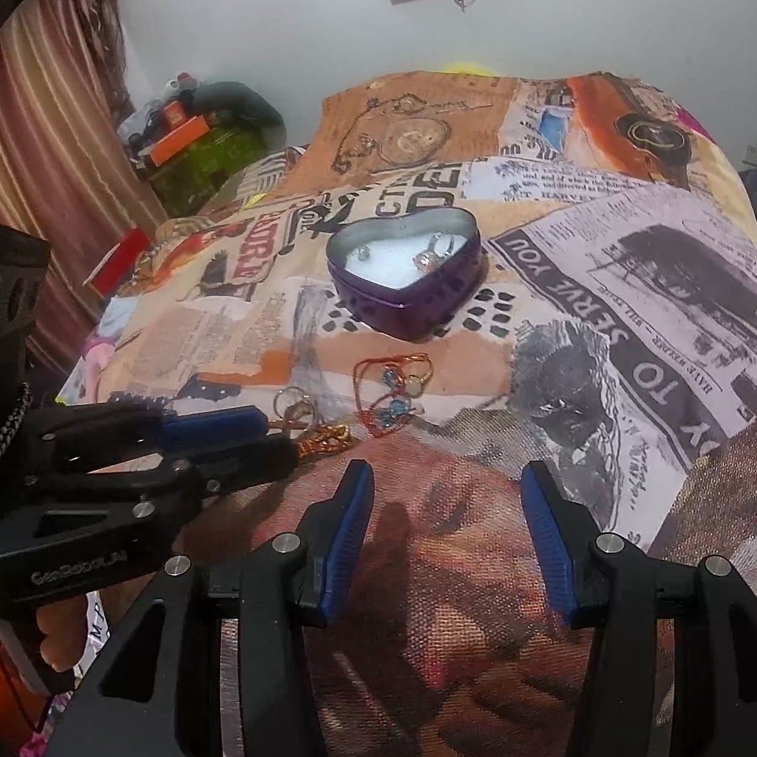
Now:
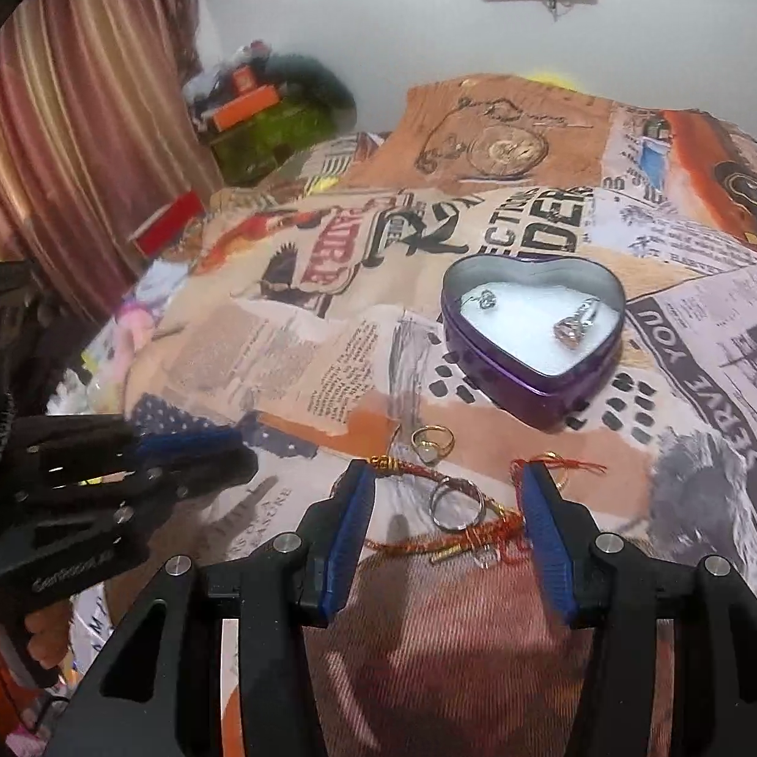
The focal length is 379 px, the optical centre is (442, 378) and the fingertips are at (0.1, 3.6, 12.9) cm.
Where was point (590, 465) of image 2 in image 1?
[454, 361]
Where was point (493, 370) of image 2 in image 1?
[369, 303]
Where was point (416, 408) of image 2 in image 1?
[311, 342]
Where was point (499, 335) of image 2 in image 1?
[374, 276]
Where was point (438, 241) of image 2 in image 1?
[337, 223]
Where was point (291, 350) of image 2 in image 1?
[226, 330]
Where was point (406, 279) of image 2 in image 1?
[309, 255]
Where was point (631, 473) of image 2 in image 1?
[490, 361]
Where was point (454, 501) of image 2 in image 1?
[337, 399]
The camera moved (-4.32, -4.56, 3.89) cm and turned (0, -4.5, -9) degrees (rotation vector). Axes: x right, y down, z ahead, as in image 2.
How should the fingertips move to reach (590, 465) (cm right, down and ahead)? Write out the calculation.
Match in image 1: (454, 361)
Lens distortion: too large to triangulate
Depth: about 15.5 cm
Right of the camera: about 6.6 cm
Down from the camera: about 3.8 cm
From the fingertips = (right, down, depth) - fingertips = (6.6, 3.8, 15.5) - (0.1, 3.6, 12.9) = (6.5, 0.2, 2.6) cm
Would the fingertips close on that exact spot? no
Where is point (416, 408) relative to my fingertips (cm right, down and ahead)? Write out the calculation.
Match in image 1: (311, 342)
Lens distortion: small
Corrected for the turn = (311, 342) rotated by (0, 4.5, 9) degrees = (350, 326)
Shift in y = 326 - 408 = -82 px
Pixels from centre = 326 - 378 = -52 px
Depth = (focal length * move down - pixels from centre * move ahead) / shift = (379 * (-4.56) - (-52) * 3.89) / (-82) = (-1728.24 - (-202.28)) / (-82) = -1525.96 / (-82) = 18.6 cm
Right of the camera = (x - centre x) * depth / focal length = (416 - 442) * 18.6 / 379 = -1.3 cm
Down from the camera = (y - centre y) * depth / focal length = (408 - 378) * 18.6 / 379 = 1.5 cm
From the fingertips = (right, down, depth) - fingertips = (-1.3, 1.5, 18.6) - (0.1, 3.6, 12.9) = (-1.4, -2.1, 5.7) cm
Would the fingertips close on that exact spot? no
